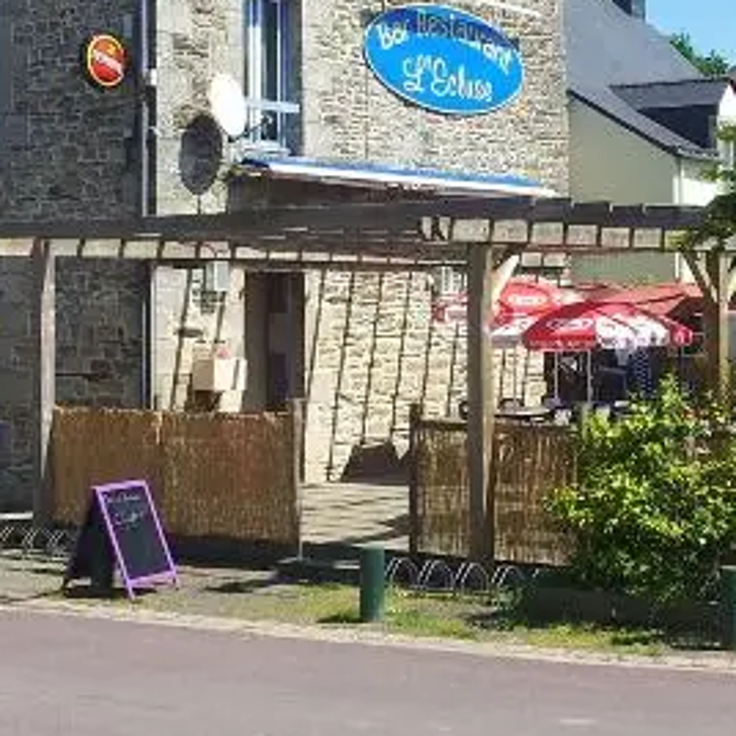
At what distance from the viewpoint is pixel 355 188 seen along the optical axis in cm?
2153

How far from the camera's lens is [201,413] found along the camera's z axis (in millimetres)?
16899

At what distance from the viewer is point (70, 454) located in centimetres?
1791

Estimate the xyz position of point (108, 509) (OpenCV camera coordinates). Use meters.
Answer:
(-2.08, 1.13, 15.65)

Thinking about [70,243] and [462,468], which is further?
[70,243]

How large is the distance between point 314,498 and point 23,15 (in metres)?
6.06

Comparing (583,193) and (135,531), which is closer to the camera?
(135,531)

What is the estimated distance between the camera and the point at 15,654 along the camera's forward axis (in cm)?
1301

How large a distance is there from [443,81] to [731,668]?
42.1ft

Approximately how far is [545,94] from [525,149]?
914mm

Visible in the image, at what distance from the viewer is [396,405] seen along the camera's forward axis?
23386 mm

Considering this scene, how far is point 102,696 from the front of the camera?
11.5 meters

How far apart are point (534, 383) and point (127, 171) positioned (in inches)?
335

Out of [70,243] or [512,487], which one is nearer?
[512,487]

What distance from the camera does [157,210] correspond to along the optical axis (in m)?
19.7

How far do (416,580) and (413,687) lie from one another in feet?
12.1

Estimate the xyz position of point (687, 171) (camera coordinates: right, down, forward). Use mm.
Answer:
(5561, -3412, 33455)

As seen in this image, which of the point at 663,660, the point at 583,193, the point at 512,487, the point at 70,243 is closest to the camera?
the point at 663,660

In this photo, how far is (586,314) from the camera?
22196 millimetres

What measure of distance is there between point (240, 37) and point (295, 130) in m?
1.34

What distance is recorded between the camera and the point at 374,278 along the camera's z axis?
23167mm

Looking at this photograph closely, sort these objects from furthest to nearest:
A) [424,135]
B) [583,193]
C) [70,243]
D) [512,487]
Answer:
[583,193]
[424,135]
[70,243]
[512,487]

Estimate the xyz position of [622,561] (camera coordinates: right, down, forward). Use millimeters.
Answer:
(1776, 1352, 13553)
